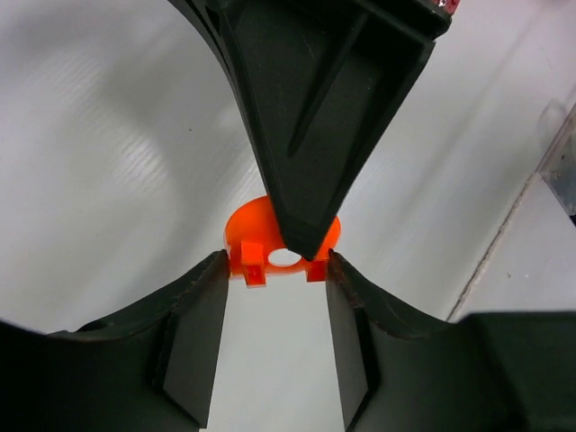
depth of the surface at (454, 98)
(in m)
0.360

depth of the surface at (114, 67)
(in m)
0.234

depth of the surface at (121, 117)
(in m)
0.238

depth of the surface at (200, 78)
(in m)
0.257

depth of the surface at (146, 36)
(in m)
0.241

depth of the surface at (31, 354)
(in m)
0.041

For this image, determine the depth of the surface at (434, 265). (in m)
0.360

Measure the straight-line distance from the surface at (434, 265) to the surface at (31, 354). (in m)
0.366

